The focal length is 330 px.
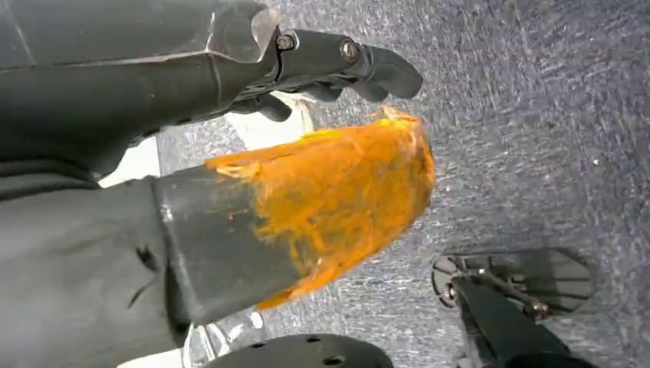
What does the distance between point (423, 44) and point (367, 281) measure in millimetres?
451

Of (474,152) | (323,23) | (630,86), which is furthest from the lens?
(323,23)

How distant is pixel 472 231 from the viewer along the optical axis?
1.694 ft

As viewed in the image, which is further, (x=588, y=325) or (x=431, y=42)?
(x=431, y=42)

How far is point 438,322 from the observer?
1.851 feet

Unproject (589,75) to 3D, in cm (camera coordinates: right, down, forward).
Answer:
(32.9, -14.0, 41.3)

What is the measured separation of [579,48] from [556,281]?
30.8 cm

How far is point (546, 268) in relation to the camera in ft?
1.47

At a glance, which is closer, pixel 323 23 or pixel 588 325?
pixel 588 325

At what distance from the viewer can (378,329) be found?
2.124 feet

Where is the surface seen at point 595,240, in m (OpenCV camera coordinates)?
(0.340, 0.070, 0.416)

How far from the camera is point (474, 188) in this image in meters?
0.51

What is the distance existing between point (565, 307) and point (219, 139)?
882 mm

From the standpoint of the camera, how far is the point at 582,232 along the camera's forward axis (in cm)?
42.5

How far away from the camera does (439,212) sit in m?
0.55

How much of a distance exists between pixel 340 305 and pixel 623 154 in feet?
1.78

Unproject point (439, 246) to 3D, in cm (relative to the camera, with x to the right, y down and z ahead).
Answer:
(18.4, 10.3, 55.3)

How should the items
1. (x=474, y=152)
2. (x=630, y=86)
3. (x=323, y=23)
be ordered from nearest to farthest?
1. (x=630, y=86)
2. (x=474, y=152)
3. (x=323, y=23)

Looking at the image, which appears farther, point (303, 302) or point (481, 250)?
point (303, 302)

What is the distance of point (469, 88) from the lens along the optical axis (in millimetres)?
509

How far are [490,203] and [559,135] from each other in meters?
0.13

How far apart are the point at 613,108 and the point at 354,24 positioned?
0.44 metres

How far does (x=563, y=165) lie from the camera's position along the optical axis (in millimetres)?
435
